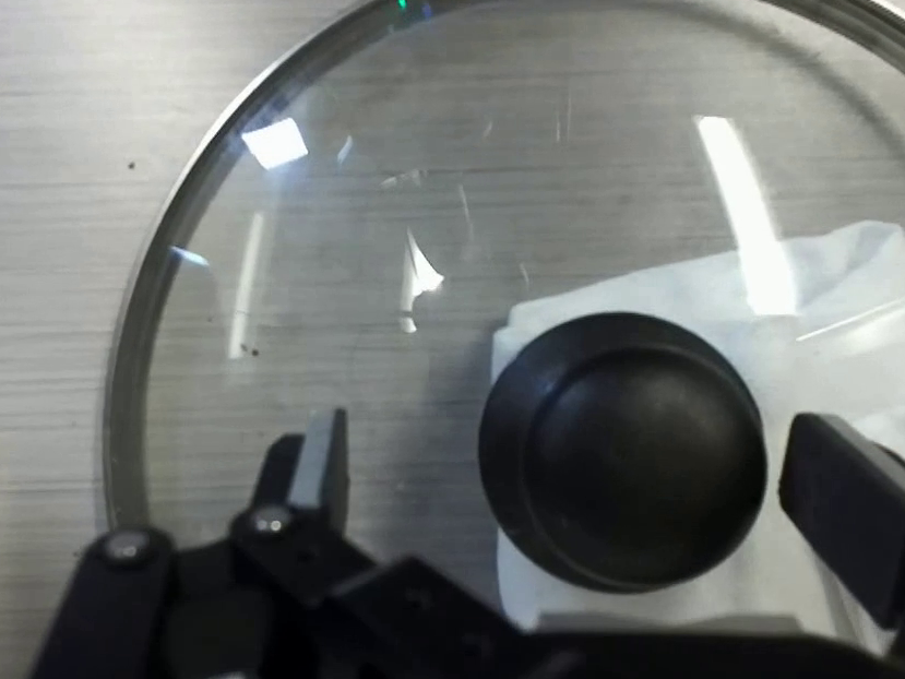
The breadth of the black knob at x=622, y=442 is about 6 centimetres.
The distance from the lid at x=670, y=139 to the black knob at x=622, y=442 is 10 centimetres.
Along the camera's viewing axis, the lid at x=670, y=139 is 22 centimetres out.
